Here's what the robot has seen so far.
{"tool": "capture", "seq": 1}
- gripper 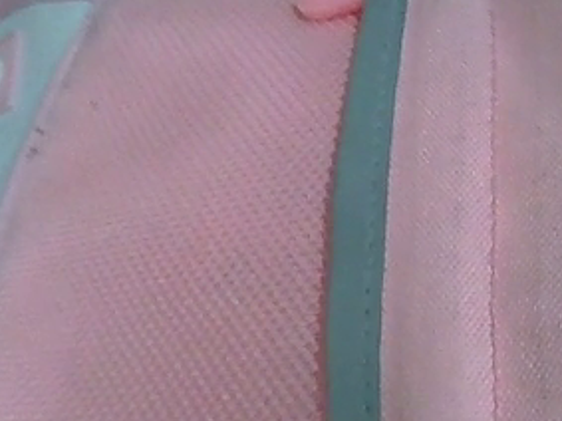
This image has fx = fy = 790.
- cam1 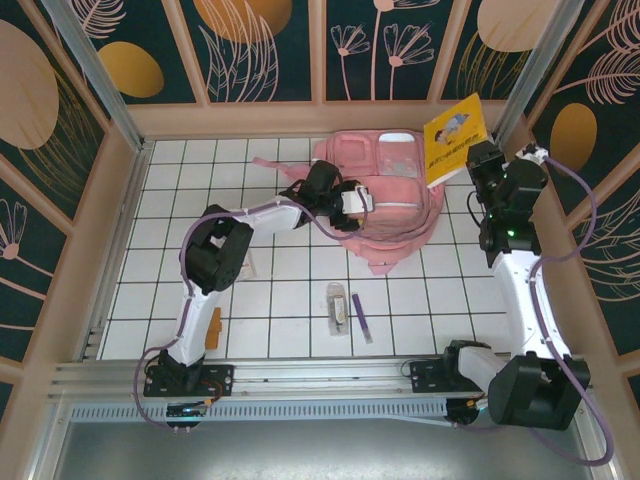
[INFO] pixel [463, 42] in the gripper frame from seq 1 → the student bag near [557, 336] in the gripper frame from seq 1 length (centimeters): 6.0
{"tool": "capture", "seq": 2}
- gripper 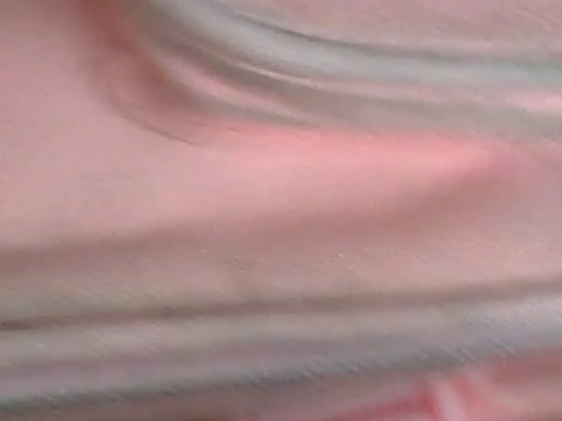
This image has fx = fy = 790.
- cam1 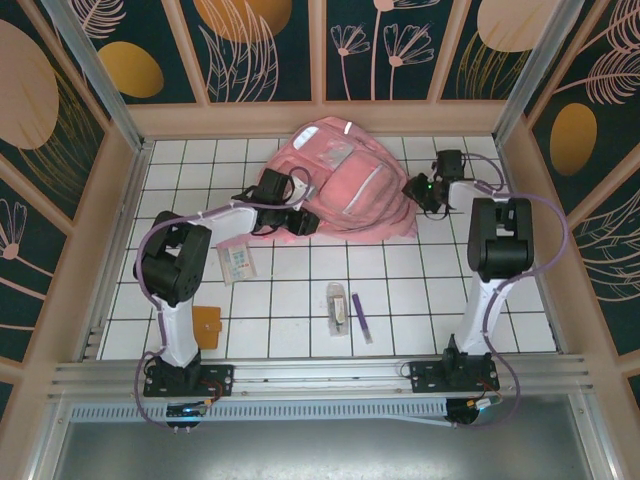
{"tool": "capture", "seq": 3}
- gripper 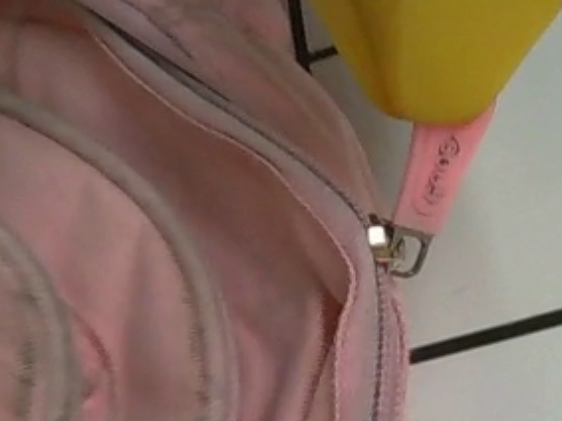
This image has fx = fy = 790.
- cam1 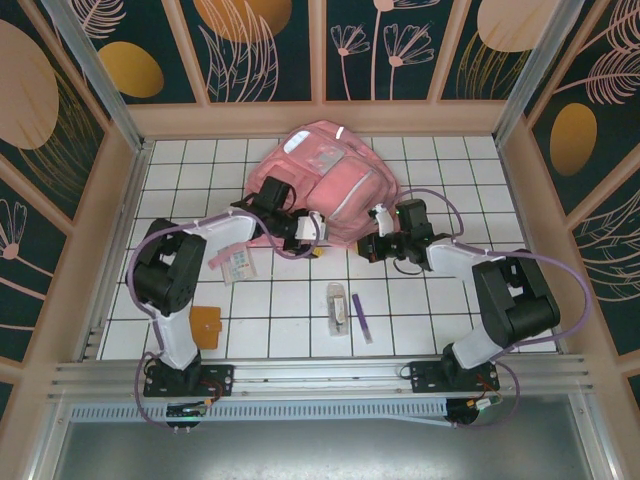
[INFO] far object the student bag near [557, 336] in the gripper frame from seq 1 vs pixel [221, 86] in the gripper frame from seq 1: pixel [221, 86] in the gripper frame from seq 1
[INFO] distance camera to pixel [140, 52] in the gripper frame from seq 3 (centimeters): 17.6
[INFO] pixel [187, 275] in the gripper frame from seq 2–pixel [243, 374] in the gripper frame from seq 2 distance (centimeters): 1.3
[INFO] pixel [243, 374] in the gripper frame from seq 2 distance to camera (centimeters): 9.3
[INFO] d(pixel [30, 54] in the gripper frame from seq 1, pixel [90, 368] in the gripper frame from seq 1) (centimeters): 12.2
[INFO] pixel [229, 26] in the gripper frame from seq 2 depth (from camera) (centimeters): 9.7
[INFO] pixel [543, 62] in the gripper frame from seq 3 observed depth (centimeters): 20.6
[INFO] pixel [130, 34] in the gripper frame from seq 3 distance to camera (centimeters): 18.0
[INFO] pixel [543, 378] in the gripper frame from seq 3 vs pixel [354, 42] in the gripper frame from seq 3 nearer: pixel [354, 42] in the gripper frame from seq 3
